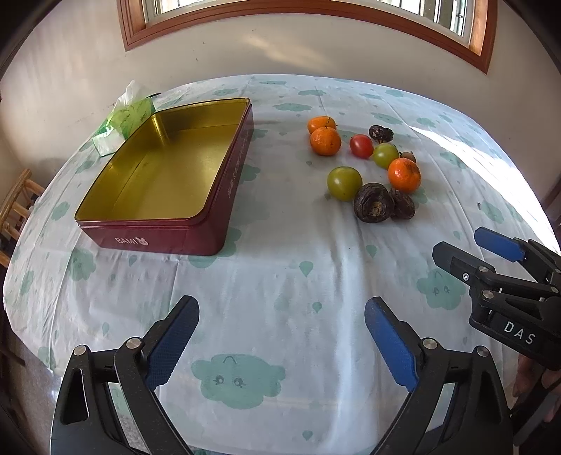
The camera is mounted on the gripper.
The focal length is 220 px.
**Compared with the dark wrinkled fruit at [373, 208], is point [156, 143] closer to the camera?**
No.

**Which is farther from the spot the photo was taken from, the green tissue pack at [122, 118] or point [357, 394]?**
The green tissue pack at [122, 118].

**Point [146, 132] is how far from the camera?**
27.2 centimeters.

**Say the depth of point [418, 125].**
34.2 centimeters.

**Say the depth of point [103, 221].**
15.3 centimeters.

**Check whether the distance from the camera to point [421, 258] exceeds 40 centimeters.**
No.

